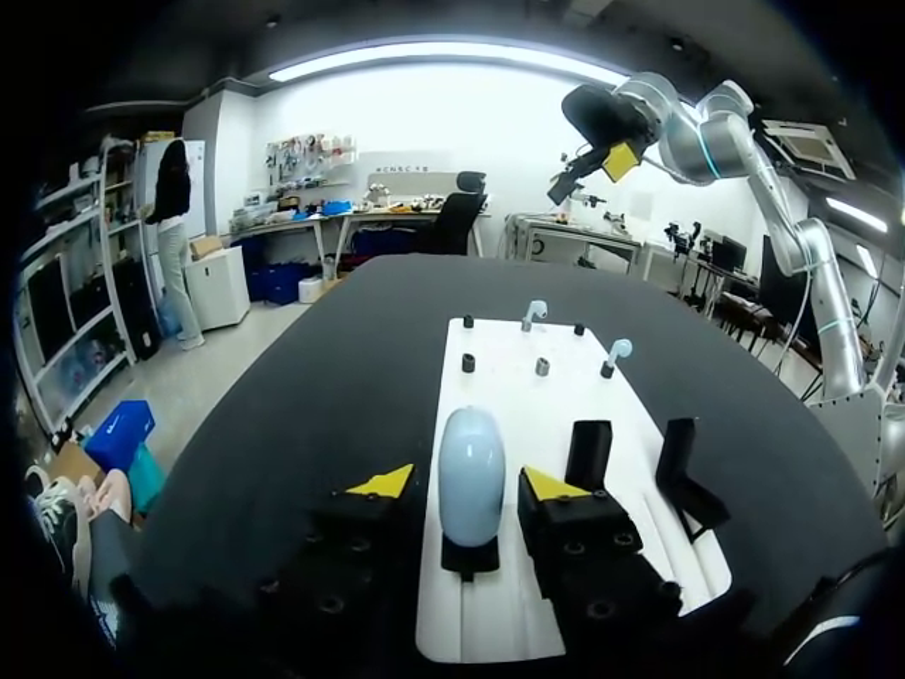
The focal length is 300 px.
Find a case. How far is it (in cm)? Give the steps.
Pixel: (471, 478)
Edge pixels: (437, 477), (504, 477)
Span in pixels = 504 − 437 = 67 px
True span ≈ 2.2 cm
Depth = focal length × true span / span in pixels = 300 × 2.2 / 67 = 9.9 cm
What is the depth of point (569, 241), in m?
2.903
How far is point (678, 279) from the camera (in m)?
3.034
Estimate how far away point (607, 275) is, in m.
0.642
